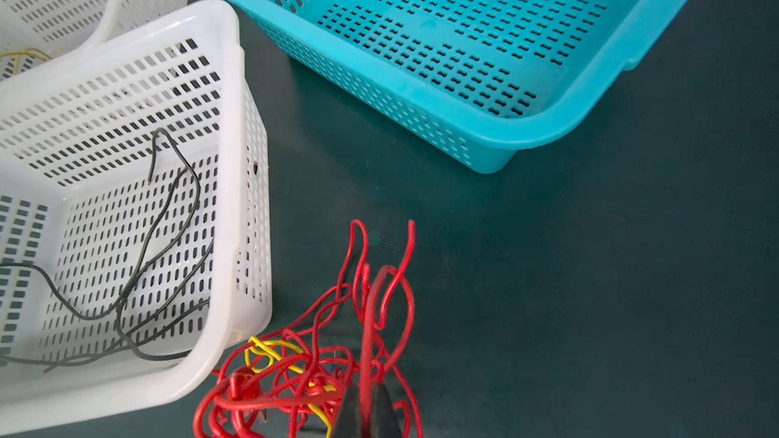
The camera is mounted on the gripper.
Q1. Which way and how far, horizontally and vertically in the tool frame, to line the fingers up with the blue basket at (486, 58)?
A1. right 11.4cm and up 9.9cm

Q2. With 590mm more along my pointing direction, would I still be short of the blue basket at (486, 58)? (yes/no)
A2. no

